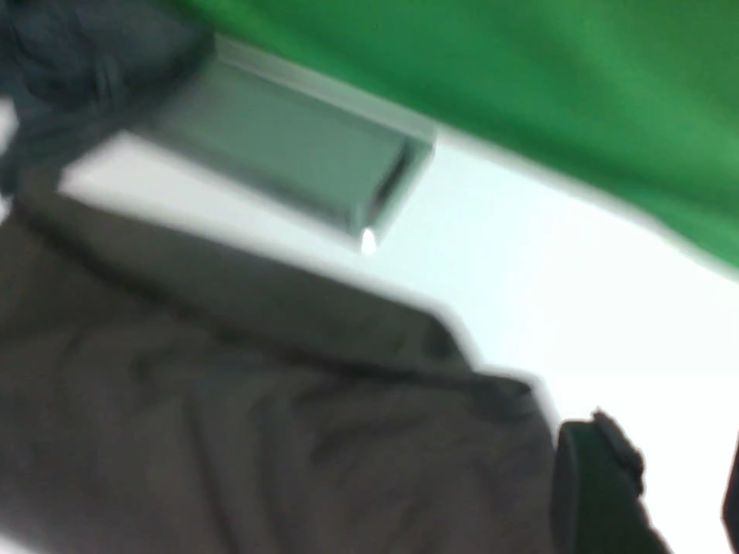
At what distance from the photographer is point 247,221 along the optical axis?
0.513 metres

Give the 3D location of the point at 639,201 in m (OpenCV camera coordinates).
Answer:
(0.199, -0.056, 0.513)

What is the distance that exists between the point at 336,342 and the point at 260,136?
187 millimetres

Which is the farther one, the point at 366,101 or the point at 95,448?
the point at 366,101

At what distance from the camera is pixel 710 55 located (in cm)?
41.9

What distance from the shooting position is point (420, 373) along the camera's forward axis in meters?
0.448

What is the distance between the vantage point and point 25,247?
0.489 meters

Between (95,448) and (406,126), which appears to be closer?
(95,448)

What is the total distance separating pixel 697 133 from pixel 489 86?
14.8 cm

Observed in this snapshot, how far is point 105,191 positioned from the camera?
0.524m

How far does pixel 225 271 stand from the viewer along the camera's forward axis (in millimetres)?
482

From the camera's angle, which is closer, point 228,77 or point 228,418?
point 228,418

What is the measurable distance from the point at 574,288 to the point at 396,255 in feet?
0.421

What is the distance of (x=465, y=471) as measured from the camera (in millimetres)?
414

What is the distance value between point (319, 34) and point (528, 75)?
17.9cm

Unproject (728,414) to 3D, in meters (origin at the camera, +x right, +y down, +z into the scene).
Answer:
(0.233, 0.089, 0.448)

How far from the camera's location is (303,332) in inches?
18.00

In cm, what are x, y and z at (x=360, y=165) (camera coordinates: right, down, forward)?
(-0.7, -8.5, 53.5)

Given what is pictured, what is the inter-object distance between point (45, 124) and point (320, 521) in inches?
14.23

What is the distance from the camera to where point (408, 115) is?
0.559 metres

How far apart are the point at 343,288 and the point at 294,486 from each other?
0.142 meters
